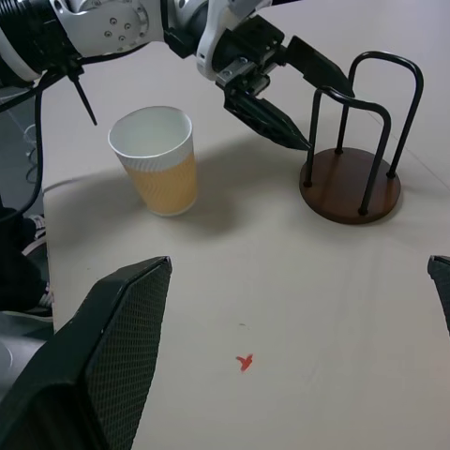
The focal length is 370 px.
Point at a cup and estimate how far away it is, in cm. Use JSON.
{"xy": [151, 140], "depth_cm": 35.6}
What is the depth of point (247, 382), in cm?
27.2
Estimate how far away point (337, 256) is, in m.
0.34
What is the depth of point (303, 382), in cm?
27.2
